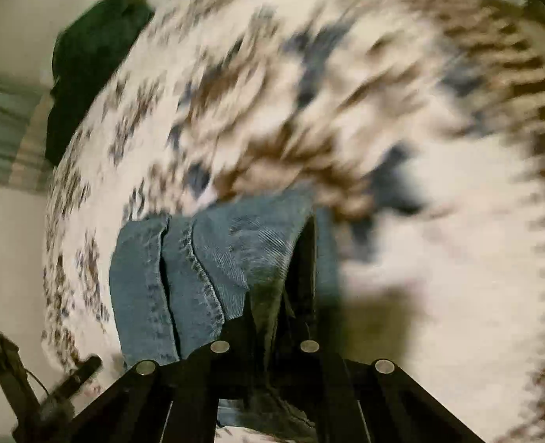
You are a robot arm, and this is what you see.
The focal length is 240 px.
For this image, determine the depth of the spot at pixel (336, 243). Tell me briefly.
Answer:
193 mm or so.
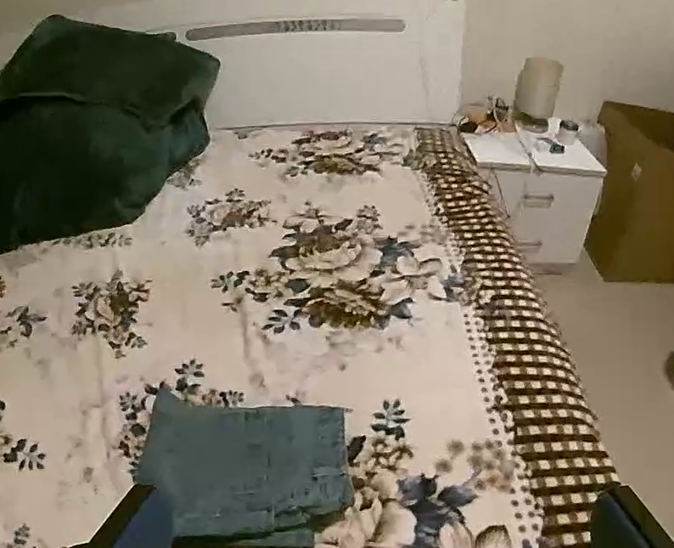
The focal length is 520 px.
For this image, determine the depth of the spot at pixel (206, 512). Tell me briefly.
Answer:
586 mm or so.
